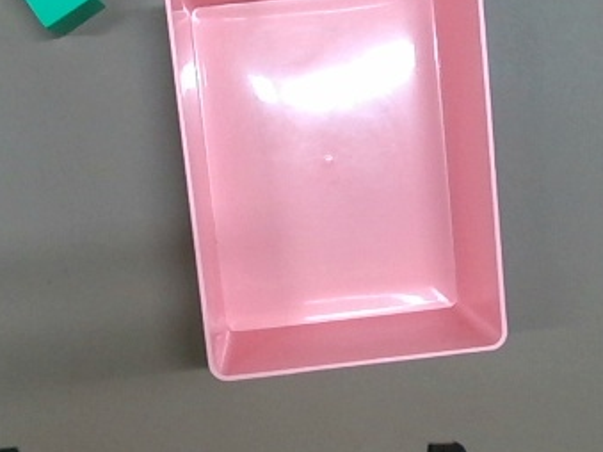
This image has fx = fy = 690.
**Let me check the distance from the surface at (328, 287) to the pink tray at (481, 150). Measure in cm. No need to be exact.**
Approximately 19 centimeters.

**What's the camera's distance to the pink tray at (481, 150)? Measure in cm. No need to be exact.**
Estimated at 56 centimeters.

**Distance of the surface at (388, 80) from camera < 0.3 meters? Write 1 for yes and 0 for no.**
0

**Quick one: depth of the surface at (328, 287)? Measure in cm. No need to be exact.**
Close to 65 centimeters.

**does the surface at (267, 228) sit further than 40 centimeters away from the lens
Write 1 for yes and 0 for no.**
1

